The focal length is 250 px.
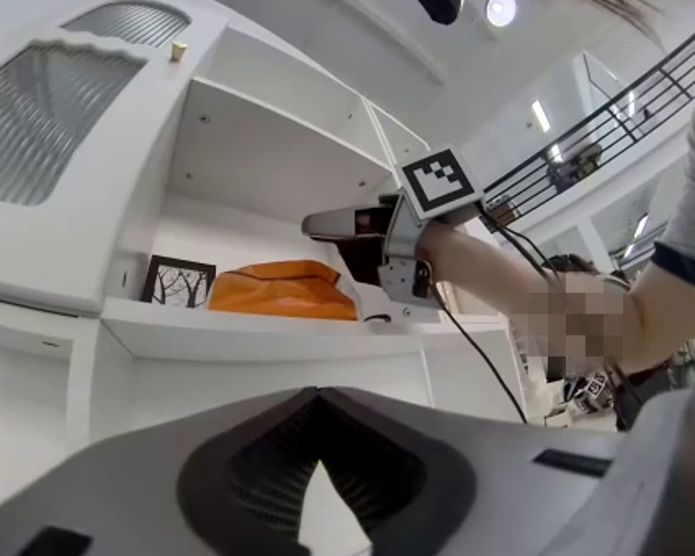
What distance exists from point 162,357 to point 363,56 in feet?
10.186

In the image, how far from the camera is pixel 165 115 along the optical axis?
16.3 cm

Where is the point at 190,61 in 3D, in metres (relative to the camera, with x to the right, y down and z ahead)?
(-0.190, -0.288, 0.215)

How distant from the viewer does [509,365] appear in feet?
1.711

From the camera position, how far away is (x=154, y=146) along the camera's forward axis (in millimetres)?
152

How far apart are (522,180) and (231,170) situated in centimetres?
409.9

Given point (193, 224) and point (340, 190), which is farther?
point (340, 190)

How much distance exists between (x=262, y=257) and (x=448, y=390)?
0.563 m

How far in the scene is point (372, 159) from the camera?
42.8cm

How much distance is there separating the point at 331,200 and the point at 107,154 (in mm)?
413

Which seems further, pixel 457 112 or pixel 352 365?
pixel 457 112

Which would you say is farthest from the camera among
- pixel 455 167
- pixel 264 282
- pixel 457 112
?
pixel 457 112

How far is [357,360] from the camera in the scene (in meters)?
0.511

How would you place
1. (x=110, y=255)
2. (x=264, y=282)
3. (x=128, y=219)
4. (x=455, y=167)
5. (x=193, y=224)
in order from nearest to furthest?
1. (x=110, y=255)
2. (x=128, y=219)
3. (x=455, y=167)
4. (x=264, y=282)
5. (x=193, y=224)

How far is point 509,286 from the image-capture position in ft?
0.747

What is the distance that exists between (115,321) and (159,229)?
0.978ft

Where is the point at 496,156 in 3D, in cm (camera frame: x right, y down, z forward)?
(233.9, -182.4, 340.5)

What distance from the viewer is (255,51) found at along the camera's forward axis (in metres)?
0.395

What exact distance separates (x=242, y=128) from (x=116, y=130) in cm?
21.2

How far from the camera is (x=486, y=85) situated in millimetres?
2482

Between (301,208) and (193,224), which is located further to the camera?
(301,208)

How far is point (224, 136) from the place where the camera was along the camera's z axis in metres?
0.309

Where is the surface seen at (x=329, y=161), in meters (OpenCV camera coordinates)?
(-0.026, -0.204, 0.406)
